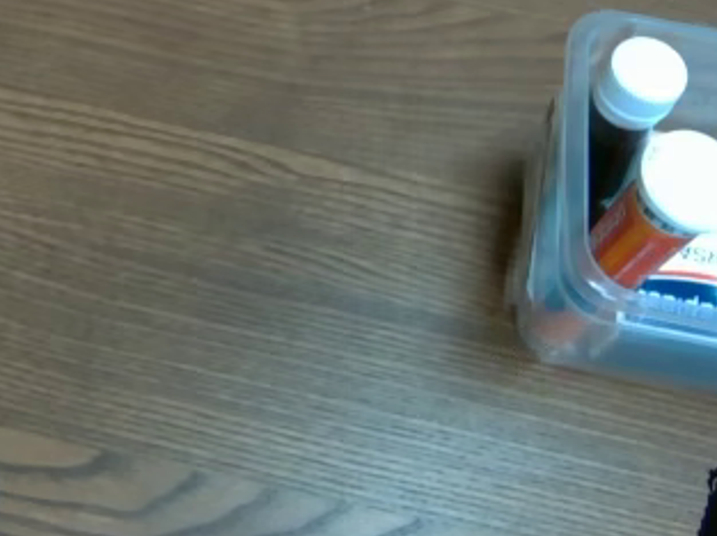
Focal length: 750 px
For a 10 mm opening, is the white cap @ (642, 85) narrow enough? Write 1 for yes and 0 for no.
0
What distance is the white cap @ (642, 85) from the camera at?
273 mm.
